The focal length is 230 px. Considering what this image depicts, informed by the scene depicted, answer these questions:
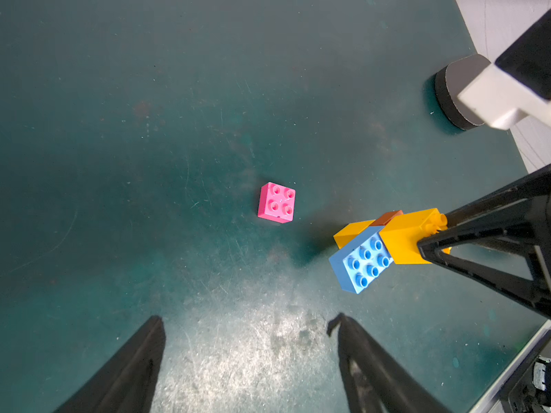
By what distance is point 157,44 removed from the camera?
22.2 cm

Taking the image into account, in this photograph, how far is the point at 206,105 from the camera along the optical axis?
9.22 inches

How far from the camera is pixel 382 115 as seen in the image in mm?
363

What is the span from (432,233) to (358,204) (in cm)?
11.1

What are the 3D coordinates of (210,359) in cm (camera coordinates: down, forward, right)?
(12.0, 19.3, -5.6)

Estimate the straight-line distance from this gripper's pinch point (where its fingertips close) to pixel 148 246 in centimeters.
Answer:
13.3

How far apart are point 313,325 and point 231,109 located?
0.229m

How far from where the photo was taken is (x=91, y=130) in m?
0.180

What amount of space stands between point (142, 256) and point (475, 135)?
0.587 meters

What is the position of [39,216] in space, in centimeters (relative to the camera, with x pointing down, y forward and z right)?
(0.7, 15.4, -17.6)

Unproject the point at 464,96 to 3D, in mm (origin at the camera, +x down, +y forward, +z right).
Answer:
(-60, 146, 108)

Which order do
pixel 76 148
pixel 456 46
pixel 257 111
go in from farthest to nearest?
pixel 456 46, pixel 257 111, pixel 76 148

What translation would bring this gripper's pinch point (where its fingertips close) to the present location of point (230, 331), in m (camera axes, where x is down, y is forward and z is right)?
(0.056, 0.109, -0.031)

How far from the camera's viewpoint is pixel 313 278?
0.254 metres

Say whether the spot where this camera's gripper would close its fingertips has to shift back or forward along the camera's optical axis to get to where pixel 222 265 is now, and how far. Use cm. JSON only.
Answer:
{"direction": "forward", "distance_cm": 11.6}

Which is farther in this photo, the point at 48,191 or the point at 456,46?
the point at 456,46

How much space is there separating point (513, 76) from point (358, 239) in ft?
0.451

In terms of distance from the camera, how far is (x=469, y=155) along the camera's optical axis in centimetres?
45.2

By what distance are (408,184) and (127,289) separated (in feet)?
1.213

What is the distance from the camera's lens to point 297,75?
0.986 feet

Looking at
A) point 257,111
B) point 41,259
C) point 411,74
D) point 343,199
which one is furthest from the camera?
point 411,74

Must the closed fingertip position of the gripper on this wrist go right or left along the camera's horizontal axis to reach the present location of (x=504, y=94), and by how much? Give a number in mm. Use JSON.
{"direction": "right", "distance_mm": 130}

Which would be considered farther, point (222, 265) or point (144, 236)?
point (222, 265)

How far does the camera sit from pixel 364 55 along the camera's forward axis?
372 millimetres

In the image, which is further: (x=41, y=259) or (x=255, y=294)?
(x=255, y=294)

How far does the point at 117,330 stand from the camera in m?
0.165

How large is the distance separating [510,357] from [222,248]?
0.468m
